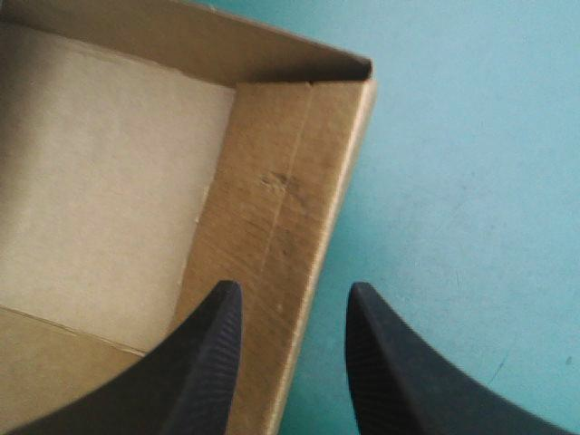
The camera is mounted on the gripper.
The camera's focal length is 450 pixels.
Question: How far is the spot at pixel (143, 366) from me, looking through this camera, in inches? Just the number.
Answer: 3.1

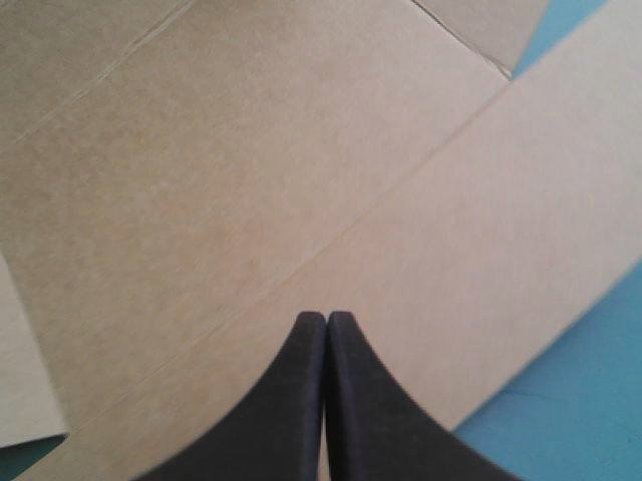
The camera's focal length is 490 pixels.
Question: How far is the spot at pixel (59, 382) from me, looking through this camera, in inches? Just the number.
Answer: 9.7

